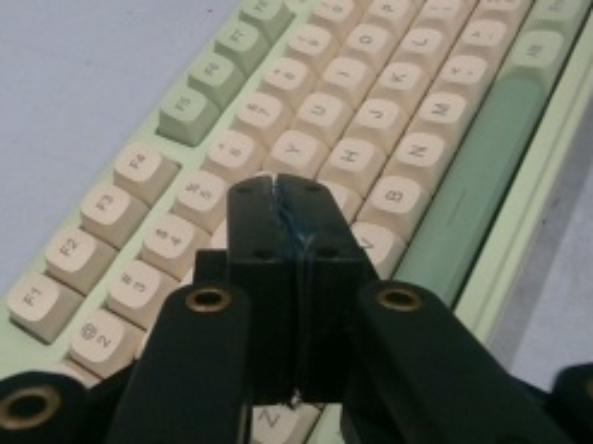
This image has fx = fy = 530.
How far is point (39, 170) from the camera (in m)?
0.252
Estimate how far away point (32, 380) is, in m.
0.066
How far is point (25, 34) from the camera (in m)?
0.318
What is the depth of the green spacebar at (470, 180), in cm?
15.9
